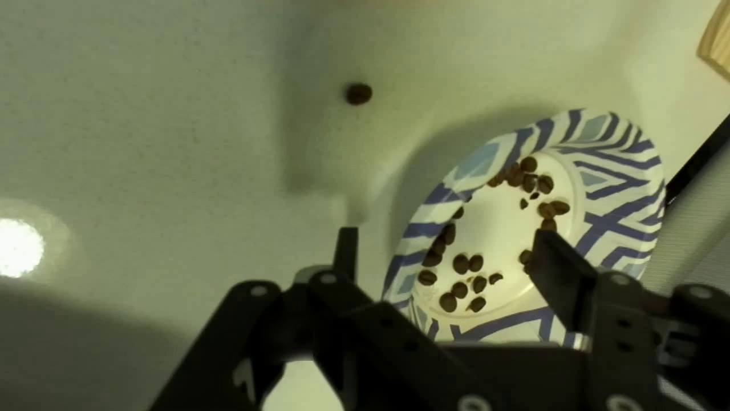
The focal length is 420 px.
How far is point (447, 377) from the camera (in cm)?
7.5
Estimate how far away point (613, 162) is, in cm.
18.7
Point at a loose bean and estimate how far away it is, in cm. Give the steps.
Location: (359, 94)
Endpoints: (341, 94), (372, 94)
Apparent size = 372 - 341 = 31 px
Physical size: about 1.1 cm
Depth = focal length * physical size / apparent size = 420 * 1.1 / 31 = 14.9 cm
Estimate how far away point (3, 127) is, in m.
0.120
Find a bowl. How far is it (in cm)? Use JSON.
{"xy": [619, 191], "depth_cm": 20.2}
